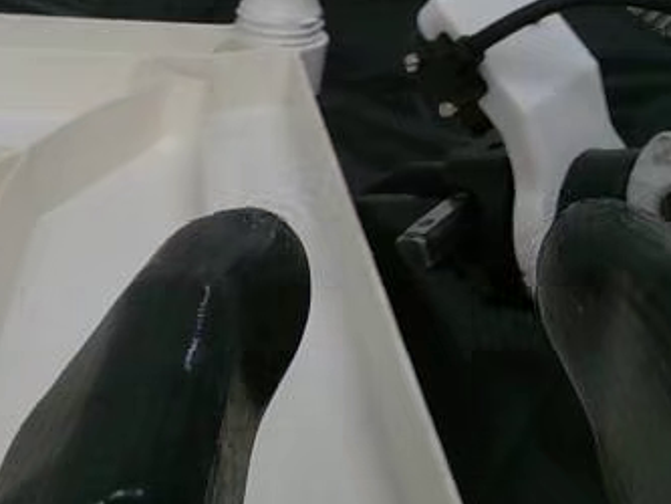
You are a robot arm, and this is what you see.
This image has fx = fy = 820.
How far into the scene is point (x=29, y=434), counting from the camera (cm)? 6.6 cm
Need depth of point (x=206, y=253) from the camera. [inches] 3.3 in
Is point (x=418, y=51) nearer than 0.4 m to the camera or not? Yes
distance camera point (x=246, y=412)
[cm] 8.1 cm
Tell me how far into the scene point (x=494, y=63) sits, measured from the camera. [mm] 263 mm
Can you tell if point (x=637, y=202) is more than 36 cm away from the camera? No
